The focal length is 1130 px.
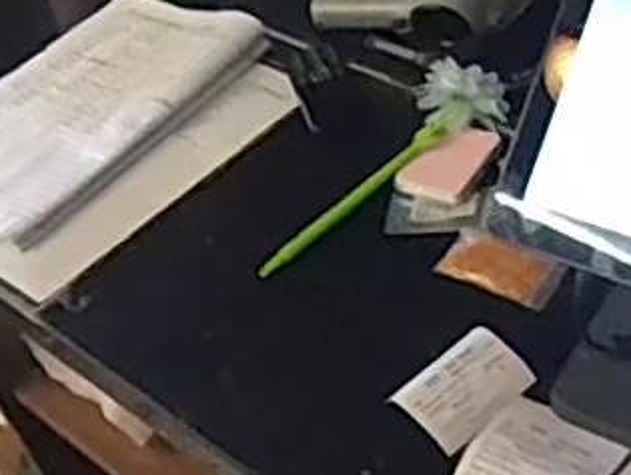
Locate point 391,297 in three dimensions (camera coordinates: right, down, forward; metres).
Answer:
(0.054, 0.042, 0.799)

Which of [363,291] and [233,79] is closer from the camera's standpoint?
[363,291]

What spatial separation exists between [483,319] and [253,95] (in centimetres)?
31.8

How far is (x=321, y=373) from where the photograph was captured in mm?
762

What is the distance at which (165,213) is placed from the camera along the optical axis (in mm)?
891

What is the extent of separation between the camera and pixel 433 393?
698mm

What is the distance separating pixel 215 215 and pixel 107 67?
0.734 feet

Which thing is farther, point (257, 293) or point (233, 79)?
point (233, 79)

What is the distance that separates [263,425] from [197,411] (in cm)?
4.5

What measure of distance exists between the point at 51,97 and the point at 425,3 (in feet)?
1.100

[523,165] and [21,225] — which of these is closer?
[523,165]

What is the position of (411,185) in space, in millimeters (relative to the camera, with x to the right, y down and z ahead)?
(74, -40, 858)

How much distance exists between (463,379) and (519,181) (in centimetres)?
16.2

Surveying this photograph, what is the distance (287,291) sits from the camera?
820mm

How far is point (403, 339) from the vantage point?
0.771 meters

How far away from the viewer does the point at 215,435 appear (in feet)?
2.400

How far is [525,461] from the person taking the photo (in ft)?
2.115

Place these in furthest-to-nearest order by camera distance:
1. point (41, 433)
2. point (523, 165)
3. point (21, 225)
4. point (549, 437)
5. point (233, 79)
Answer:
point (41, 433)
point (233, 79)
point (21, 225)
point (549, 437)
point (523, 165)

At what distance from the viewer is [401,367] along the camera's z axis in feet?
2.467

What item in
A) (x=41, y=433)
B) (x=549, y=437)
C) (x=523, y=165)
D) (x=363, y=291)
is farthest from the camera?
(x=41, y=433)

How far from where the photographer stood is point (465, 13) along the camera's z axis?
3.068 feet

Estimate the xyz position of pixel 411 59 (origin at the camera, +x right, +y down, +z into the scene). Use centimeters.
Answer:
(8.3, -15.4, 96.9)

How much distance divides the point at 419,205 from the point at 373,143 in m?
0.081
